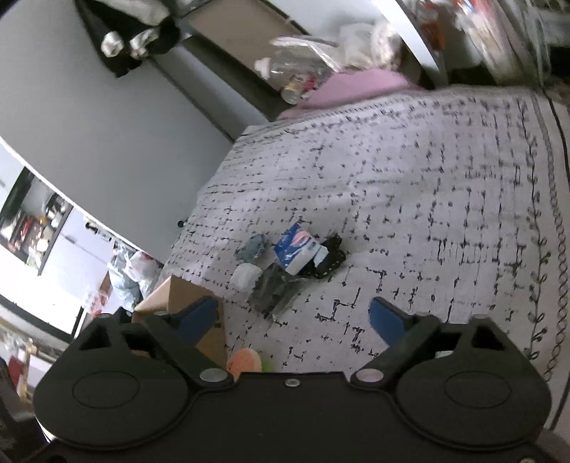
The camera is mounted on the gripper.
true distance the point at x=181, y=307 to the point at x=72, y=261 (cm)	246.9
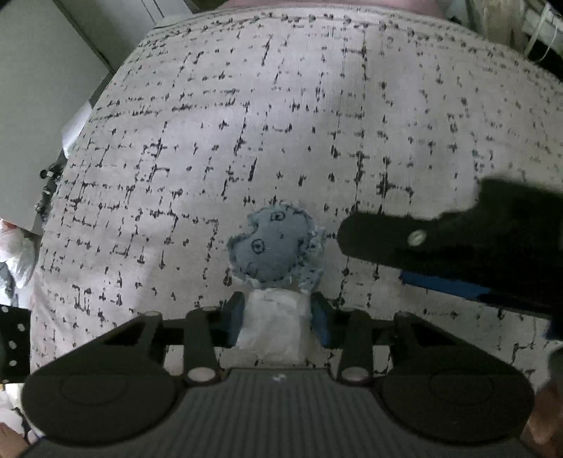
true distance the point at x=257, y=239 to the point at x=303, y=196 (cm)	4.8
